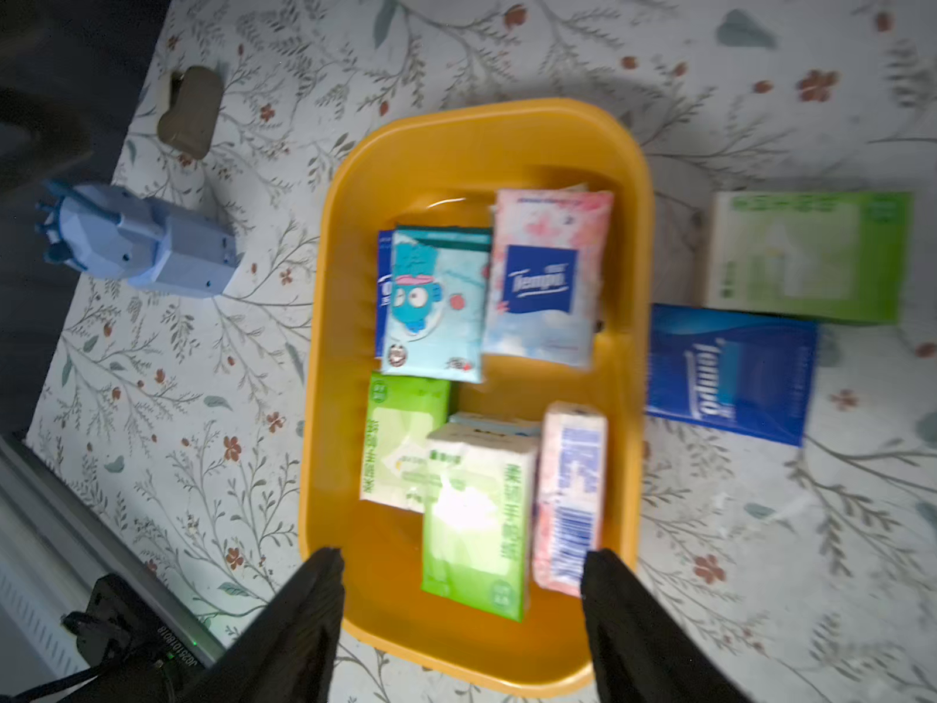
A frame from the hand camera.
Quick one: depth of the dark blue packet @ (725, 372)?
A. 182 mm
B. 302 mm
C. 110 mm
A. 182 mm
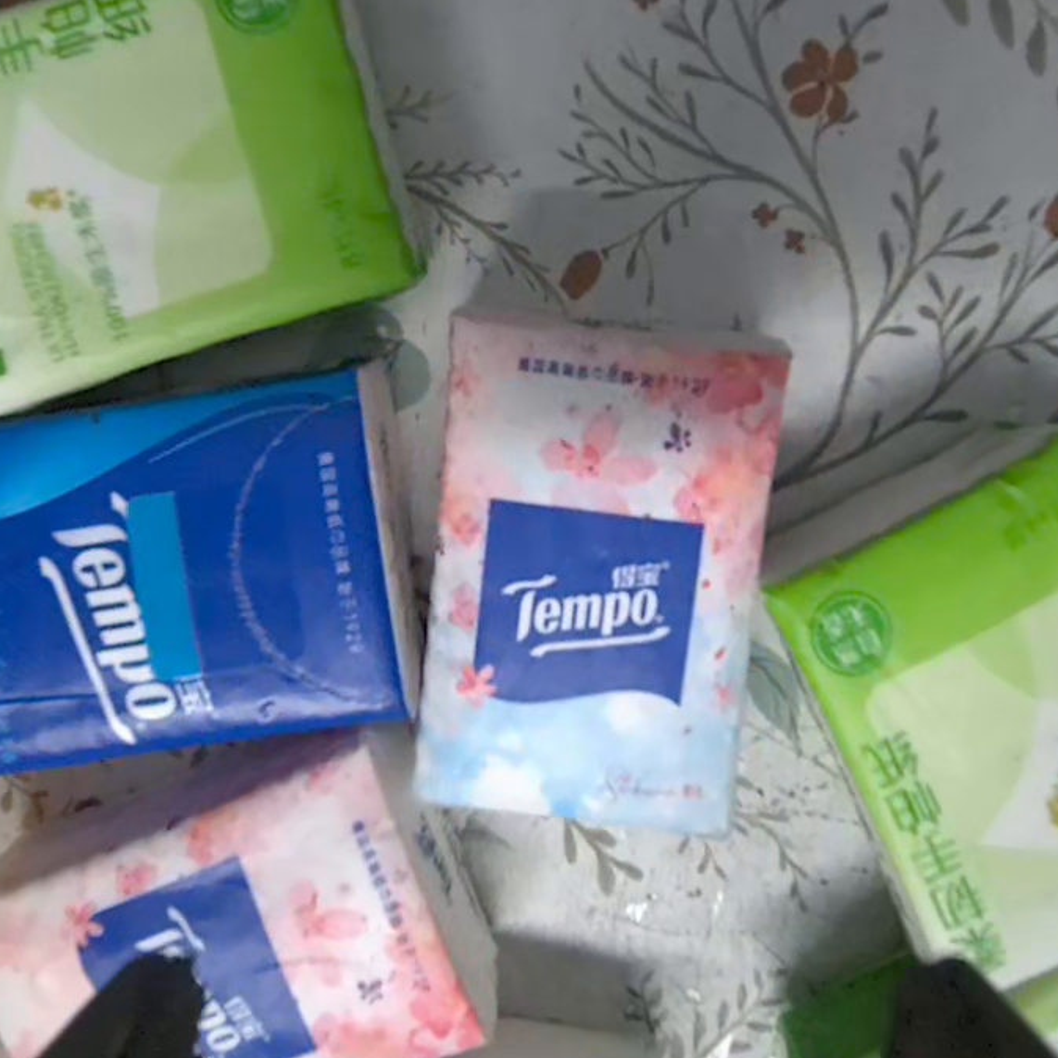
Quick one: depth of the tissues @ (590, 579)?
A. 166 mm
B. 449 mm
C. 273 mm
A. 166 mm
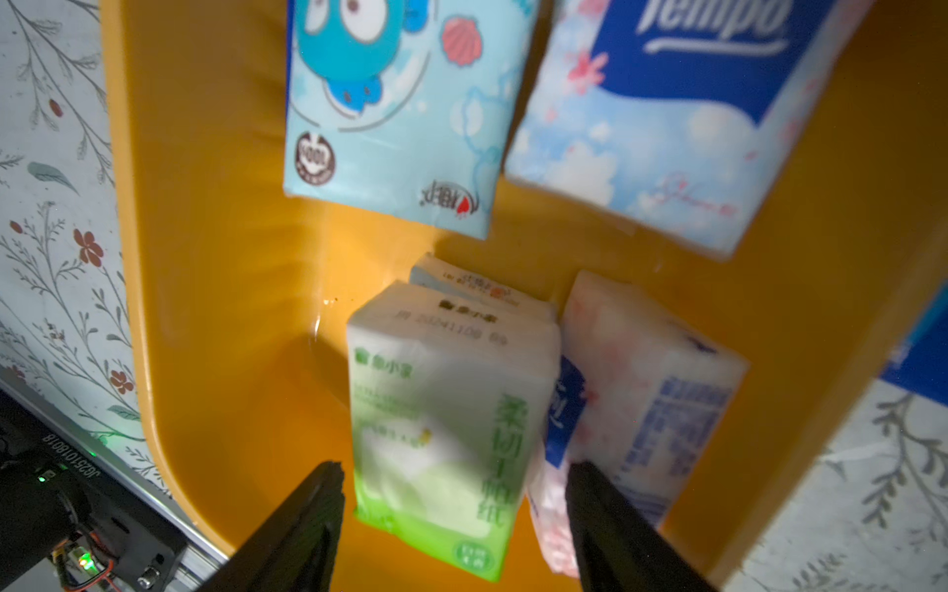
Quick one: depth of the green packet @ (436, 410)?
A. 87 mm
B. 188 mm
A. 87 mm
